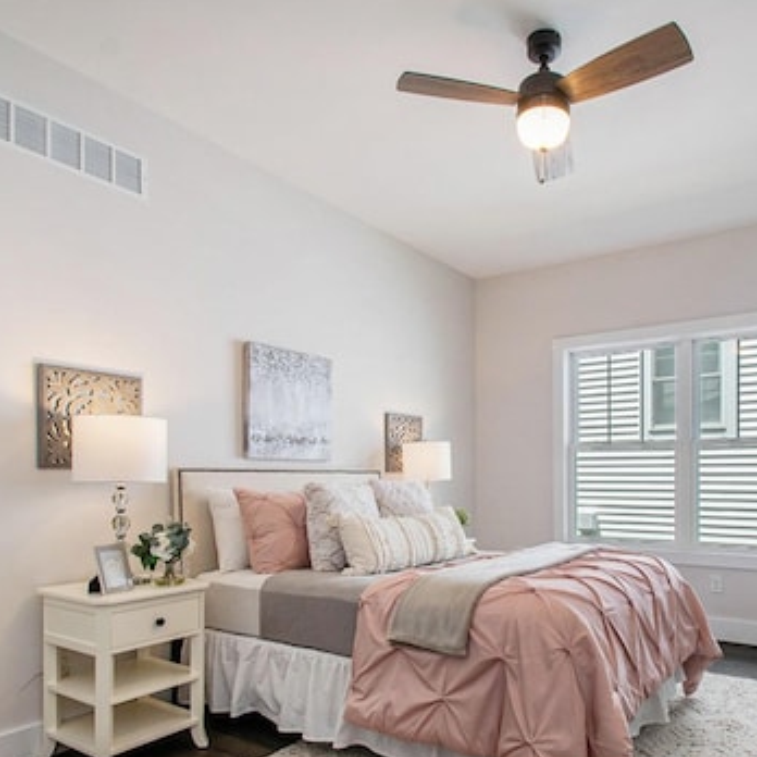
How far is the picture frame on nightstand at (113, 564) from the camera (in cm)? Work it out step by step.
Endpoints: (108, 543), (117, 592)
Actual size ≈ 19.7 cm
Apparent size = √((117 − 108)² + (592 − 543)²) = 50 px
Focal length ≈ 620 px
Depth = focal length × actual size / apparent size = 620 × 19.7 / 50 = 244.3 cm
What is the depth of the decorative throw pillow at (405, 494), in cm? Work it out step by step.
Endpoints: (374, 497), (431, 497)
Actual size ≈ 32.9 cm
Apparent size = 431 − 374 = 57 px
Depth = focal length × actual size / apparent size = 620 × 32.9 / 57 = 357.9 cm
